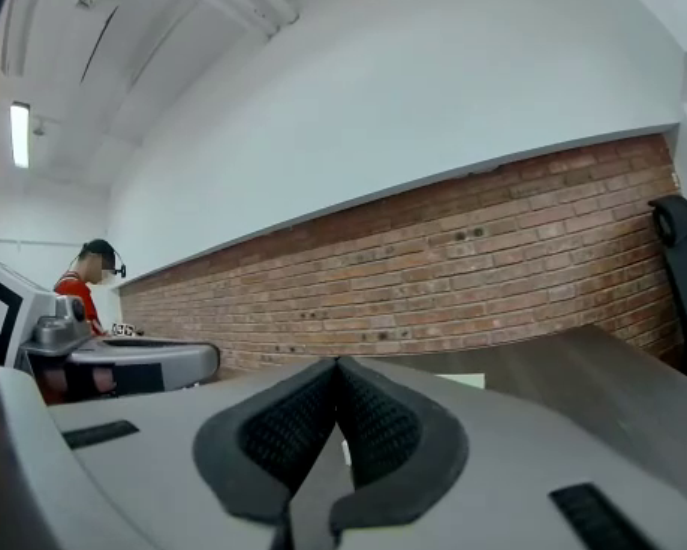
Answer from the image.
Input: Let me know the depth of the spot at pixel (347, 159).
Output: Estimated at 0.846 m.
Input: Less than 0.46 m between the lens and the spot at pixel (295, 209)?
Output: no
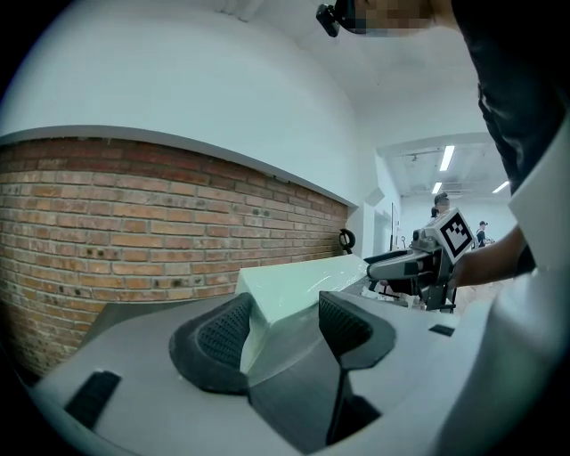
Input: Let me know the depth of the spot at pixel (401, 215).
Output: Estimated at 4.522 m.
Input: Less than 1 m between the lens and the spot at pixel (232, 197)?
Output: yes
